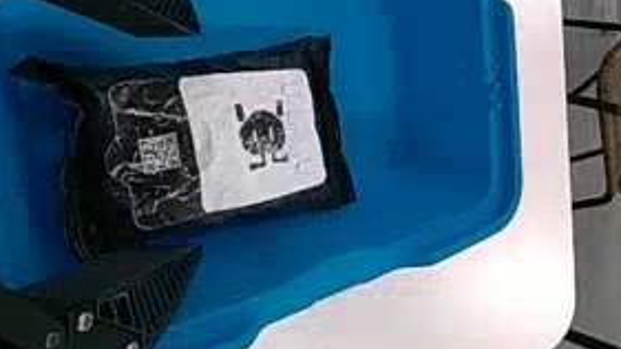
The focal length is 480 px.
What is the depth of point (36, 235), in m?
0.182
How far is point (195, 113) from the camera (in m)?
0.187
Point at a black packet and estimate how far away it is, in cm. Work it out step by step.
Location: (208, 146)
Edge pixels: (68, 157), (332, 100)
Apparent span = √((332 − 68)² + (157 − 100)²) = 270 px
Real span ≈ 11.4 cm
Distance = focal length × real span / apparent span = 480 × 11.4 / 270 = 20.3 cm
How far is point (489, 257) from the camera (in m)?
0.362
